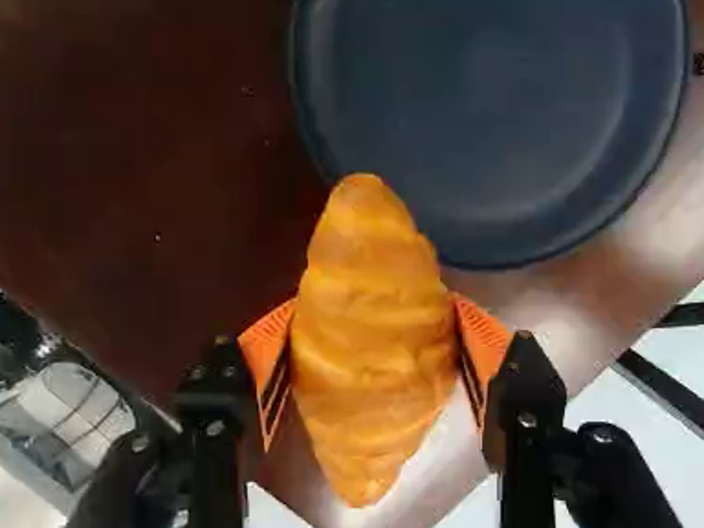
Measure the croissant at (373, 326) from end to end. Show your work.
True span: about 13.0 cm
Opposite edges: (373, 176), (373, 501)
Apparent span = 501 - 176 = 325 px
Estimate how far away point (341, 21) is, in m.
0.260
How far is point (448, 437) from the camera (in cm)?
33.9
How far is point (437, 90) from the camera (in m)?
0.282
